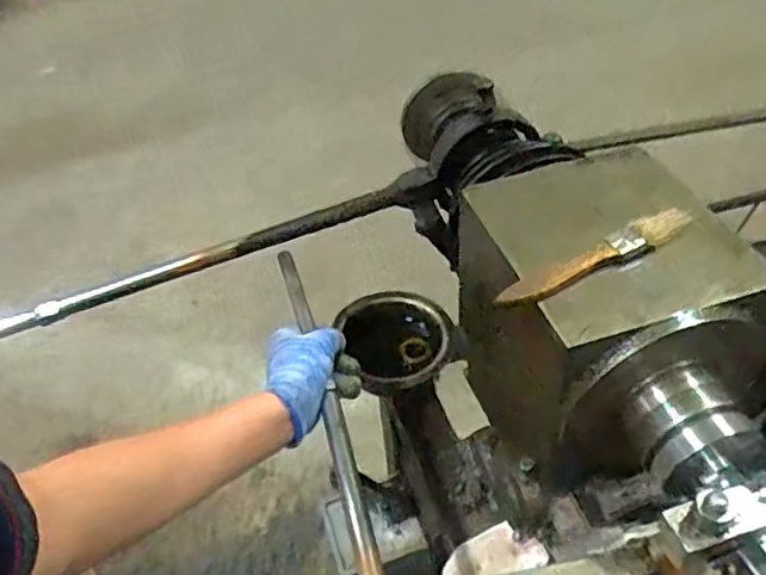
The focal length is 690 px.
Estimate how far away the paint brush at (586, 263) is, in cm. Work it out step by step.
Edge pixels: (505, 306), (687, 211)
True span across the line of sight ≈ 13.4 cm
Span in pixels = √((687 - 505)² + (306 - 211)²) = 205 px
Distance from the camera = focal length · true span / span in pixels = 690 · 13.4 / 205 = 45.1 cm
